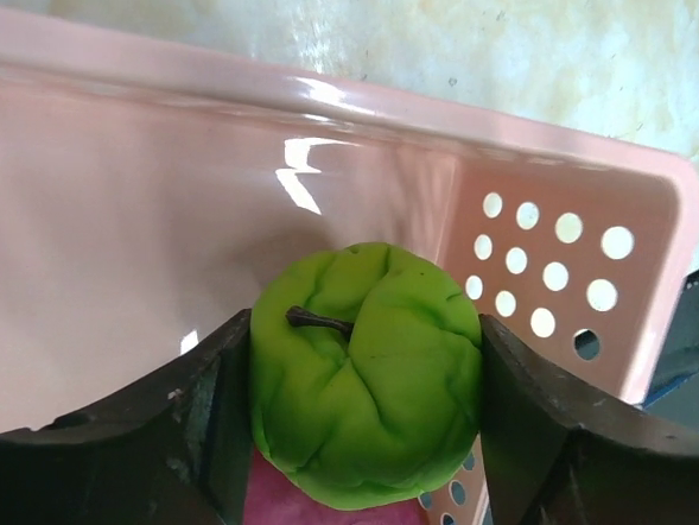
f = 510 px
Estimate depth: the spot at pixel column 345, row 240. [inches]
6.8 inches

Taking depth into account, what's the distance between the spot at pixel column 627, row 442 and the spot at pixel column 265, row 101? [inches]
2.6 inches

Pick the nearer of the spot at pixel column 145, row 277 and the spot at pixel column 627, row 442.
the spot at pixel column 627, row 442

